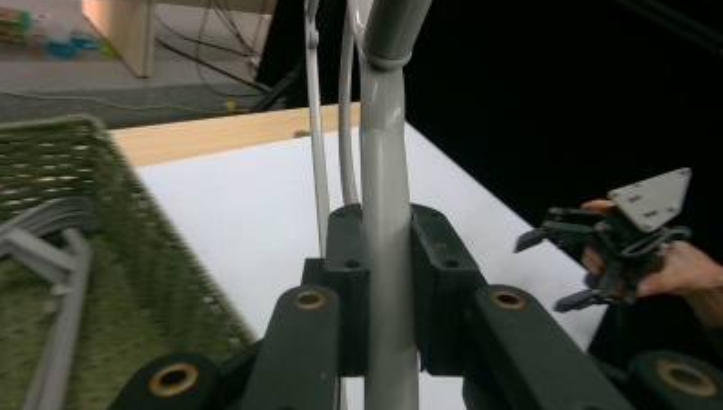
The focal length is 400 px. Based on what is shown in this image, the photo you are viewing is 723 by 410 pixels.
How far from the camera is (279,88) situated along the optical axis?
5.223ft

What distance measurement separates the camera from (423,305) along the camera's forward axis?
0.084 meters

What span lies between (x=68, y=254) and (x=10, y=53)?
1.626m

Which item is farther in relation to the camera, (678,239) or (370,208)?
(678,239)

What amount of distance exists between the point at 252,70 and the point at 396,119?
2086 mm

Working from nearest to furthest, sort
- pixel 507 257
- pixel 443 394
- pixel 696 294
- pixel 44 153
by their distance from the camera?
pixel 44 153
pixel 443 394
pixel 696 294
pixel 507 257

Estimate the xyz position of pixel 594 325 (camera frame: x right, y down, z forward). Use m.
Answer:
(0.340, 0.176, 0.580)

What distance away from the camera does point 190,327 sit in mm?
278

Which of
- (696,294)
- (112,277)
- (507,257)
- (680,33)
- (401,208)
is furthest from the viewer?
(680,33)

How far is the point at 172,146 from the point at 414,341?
508 mm

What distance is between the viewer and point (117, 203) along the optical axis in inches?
12.29

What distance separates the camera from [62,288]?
11.31 inches

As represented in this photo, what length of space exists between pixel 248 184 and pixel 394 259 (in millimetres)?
433

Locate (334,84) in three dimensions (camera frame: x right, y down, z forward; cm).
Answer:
(-10.7, -46.6, 153.4)

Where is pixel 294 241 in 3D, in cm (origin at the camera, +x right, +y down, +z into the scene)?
(-8.0, 4.3, 46.3)

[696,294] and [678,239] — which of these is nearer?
[678,239]

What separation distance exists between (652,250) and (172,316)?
46.5 cm

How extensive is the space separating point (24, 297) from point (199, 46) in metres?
1.993

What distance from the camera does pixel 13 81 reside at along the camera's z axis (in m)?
1.318

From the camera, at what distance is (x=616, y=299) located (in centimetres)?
41.6

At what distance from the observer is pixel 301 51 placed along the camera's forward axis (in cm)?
158.5

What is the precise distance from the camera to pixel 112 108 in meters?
1.422

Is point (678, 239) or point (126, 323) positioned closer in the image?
point (126, 323)
